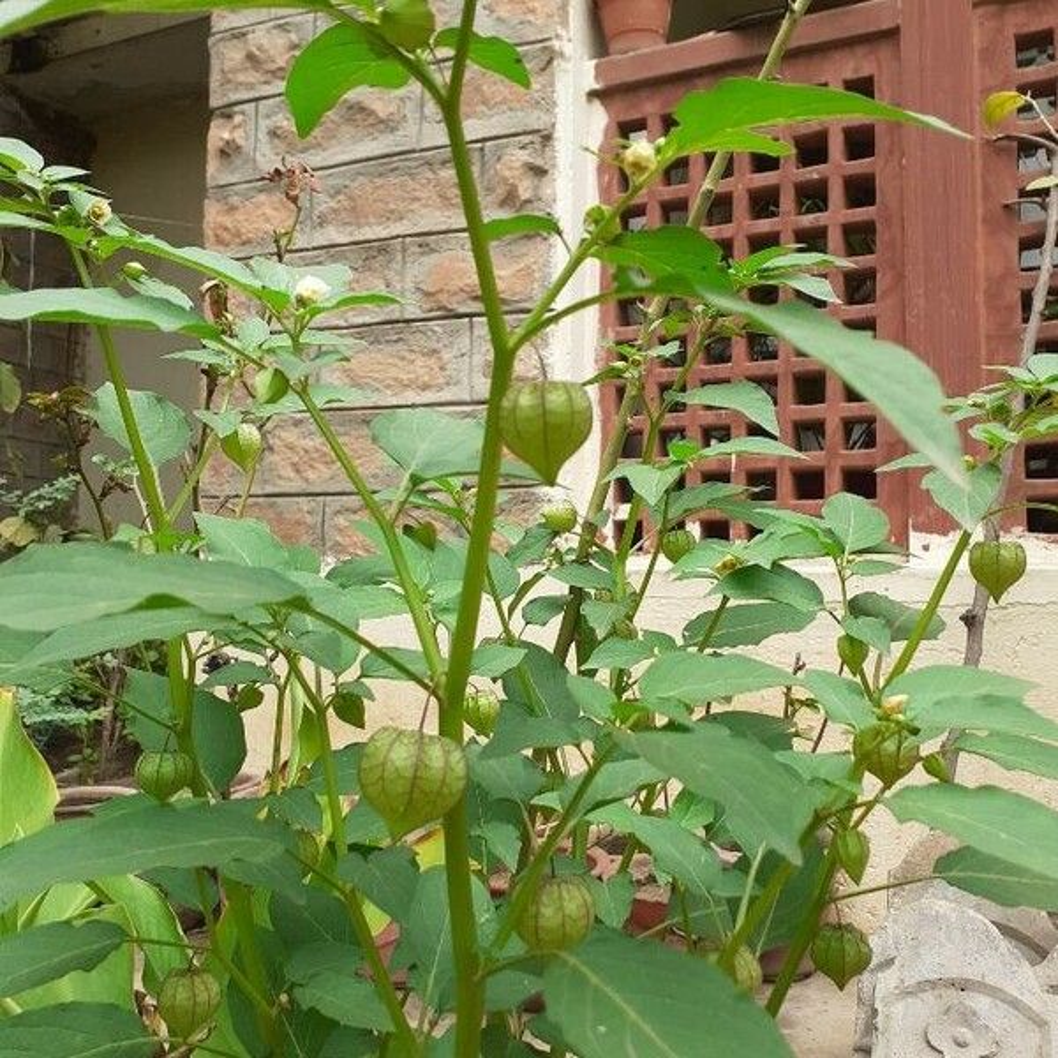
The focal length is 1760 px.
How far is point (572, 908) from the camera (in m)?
0.517
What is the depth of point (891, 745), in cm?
57.3
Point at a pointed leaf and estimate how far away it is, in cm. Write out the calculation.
Location: (734, 783)
Edge pixels: (623, 736), (804, 829)
Size in pixels = sqrt((804 - 623)**2 + (829 - 736)**2) = 203 px
Actual size ~ 5.3 cm
Distance from the camera = focal length * actual size / size in pixels = 1760 * 5.3 / 203 = 46.0 cm
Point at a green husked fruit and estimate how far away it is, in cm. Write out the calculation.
Location: (411, 776)
Edge pixels: (360, 771), (466, 783)
Size in pixels = sqrt((466 - 360)**2 + (783 - 771)**2) = 107 px
Actual size ~ 3.0 cm
Distance from the camera = focal length * actual size / size in pixels = 1760 * 3.0 / 107 = 49.3 cm
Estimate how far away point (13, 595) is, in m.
0.436
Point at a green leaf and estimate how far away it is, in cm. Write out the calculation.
Location: (771, 110)
Edge pixels: (676, 117), (947, 124)
Size in pixels = sqrt((947 - 676)**2 + (124 - 117)**2) = 271 px
Actual size ~ 7.4 cm
Distance from the camera = focal length * actual size / size in pixels = 1760 * 7.4 / 271 = 48.1 cm
